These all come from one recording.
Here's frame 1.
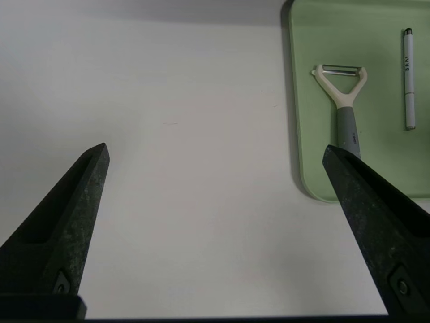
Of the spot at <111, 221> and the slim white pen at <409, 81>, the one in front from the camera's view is the spot at <111, 221>.
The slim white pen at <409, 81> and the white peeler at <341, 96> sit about 4.2 inches from each other.
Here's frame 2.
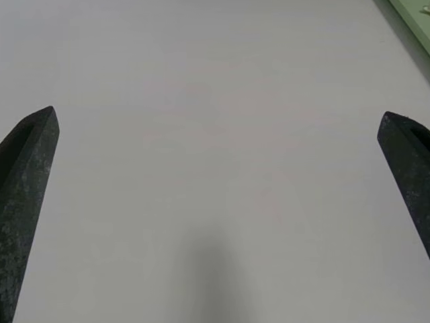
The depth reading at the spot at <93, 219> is 8.4 inches.
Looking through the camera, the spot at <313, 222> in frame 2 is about 8.6 inches away.
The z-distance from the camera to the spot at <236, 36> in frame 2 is 13.3 inches.
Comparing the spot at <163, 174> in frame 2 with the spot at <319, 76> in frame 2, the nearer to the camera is the spot at <163, 174> in frame 2.
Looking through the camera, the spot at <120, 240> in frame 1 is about 11.8 inches away.
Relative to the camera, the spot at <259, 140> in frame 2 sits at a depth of 10.1 inches.
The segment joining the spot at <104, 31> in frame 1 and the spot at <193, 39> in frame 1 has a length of 4.2 inches.
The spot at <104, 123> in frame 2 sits 10.3 inches from the camera.
